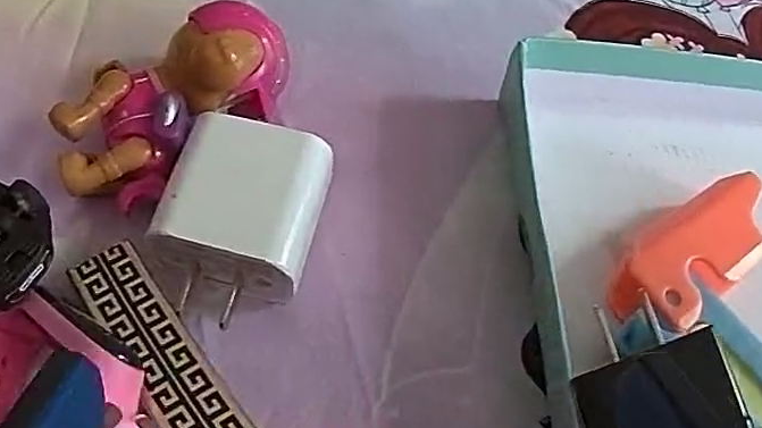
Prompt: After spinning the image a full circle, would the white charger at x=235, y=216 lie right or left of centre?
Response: Left.

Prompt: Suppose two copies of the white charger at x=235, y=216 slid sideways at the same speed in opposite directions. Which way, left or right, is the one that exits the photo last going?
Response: Right.

